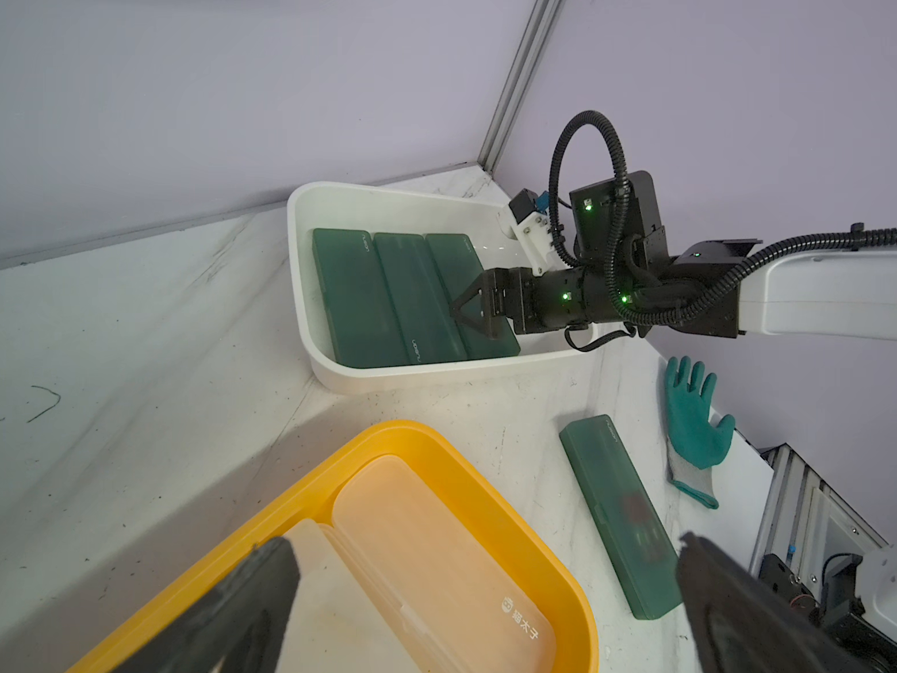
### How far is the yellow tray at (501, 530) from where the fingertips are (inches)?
10.3 inches

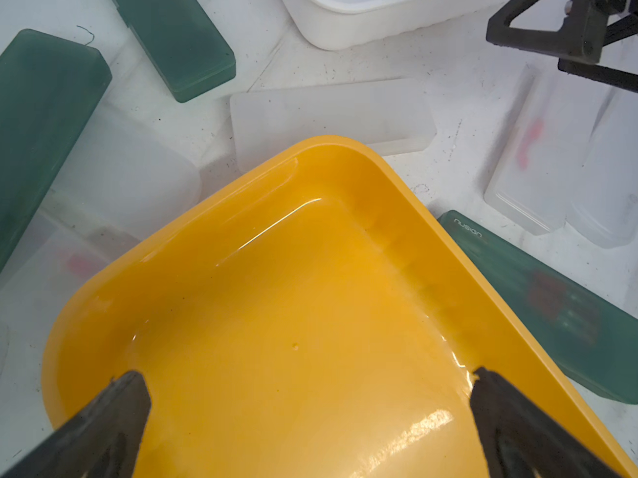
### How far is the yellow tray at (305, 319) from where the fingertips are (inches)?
7.0 inches

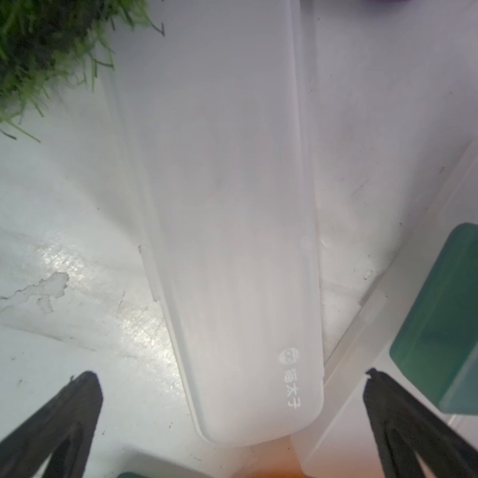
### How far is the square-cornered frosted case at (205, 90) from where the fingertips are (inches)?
4.3 inches

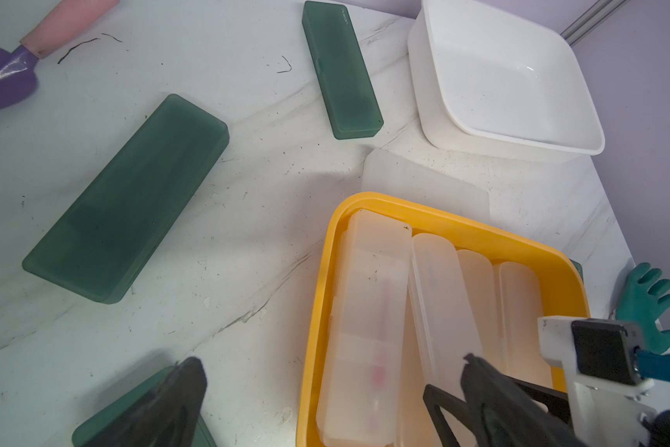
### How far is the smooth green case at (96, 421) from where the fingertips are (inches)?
8.8 inches

